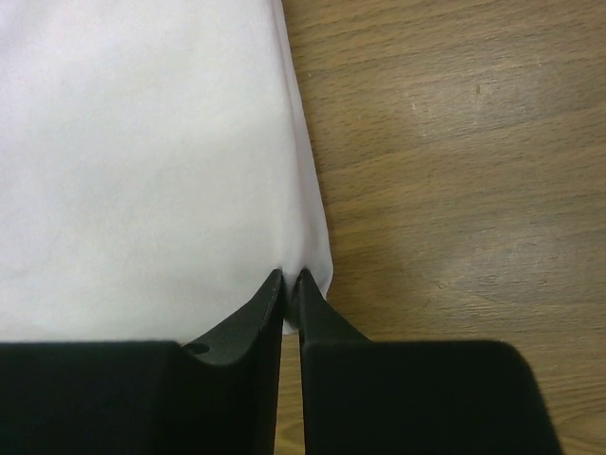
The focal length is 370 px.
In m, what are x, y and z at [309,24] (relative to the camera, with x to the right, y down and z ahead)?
(0.001, -0.074, 0.133)

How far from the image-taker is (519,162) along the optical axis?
0.132 metres

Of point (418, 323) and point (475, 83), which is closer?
point (475, 83)

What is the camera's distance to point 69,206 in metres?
0.154

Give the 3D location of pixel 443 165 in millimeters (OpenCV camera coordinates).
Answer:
(51, -24, 136)

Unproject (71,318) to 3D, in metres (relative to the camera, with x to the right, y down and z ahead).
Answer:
(-0.105, 0.040, 0.165)

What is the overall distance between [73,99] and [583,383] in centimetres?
23.0

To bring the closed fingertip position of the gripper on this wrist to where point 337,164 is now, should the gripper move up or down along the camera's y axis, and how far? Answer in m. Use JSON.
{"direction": "up", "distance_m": 0.044}

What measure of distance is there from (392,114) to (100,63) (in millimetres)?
112

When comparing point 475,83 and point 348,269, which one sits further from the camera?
point 348,269

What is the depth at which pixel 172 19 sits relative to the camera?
13.4 cm

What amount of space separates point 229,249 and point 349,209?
50mm

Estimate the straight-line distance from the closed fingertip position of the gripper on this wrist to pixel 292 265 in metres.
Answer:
0.006

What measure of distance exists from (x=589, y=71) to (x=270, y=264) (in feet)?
0.427

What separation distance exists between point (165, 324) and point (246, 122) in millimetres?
92

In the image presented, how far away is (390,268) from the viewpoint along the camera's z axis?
0.486 ft

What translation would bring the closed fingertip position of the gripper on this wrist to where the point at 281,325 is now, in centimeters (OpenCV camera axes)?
(-0.2, 1.4, -1.9)

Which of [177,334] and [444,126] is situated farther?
[177,334]

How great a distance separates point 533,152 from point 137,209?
15.2 cm

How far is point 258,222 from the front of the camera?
146 millimetres

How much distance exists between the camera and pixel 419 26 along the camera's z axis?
5.02 inches

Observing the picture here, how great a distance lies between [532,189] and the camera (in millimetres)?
133

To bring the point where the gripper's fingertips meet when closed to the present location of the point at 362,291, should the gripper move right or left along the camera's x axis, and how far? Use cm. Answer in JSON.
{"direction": "right", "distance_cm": 2.9}

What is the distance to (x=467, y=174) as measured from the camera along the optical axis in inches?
5.34

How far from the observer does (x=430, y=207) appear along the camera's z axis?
0.460ft
